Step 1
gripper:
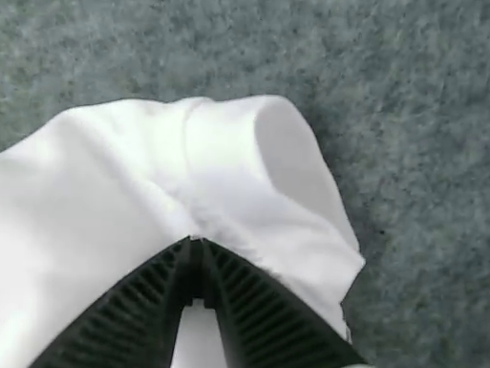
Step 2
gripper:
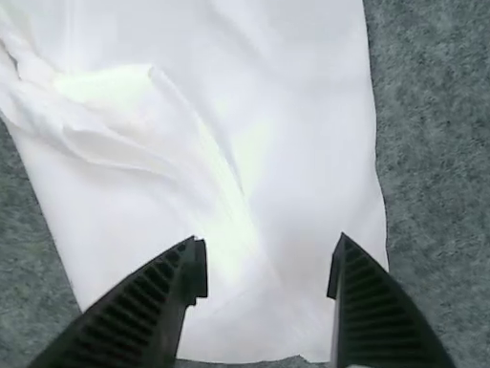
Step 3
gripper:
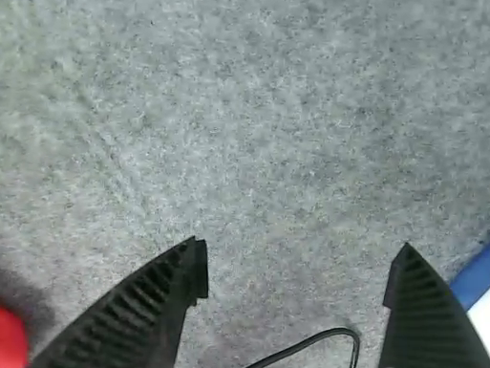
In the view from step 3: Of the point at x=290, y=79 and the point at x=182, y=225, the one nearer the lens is the point at x=290, y=79.
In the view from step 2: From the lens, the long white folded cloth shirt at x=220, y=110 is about 17.3cm away.
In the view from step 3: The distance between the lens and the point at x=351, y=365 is 25.7cm.
